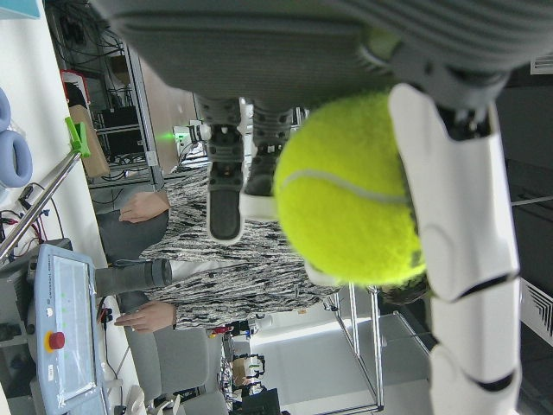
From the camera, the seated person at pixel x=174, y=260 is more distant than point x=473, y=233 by 37.9 in.
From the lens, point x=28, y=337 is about 25.7 in away.
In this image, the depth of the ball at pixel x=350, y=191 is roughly 3.9 in.
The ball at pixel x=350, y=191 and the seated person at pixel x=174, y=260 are 39.0 in apart.
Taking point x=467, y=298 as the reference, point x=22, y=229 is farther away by 26.3 in.
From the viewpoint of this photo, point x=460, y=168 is 2.8 in away.
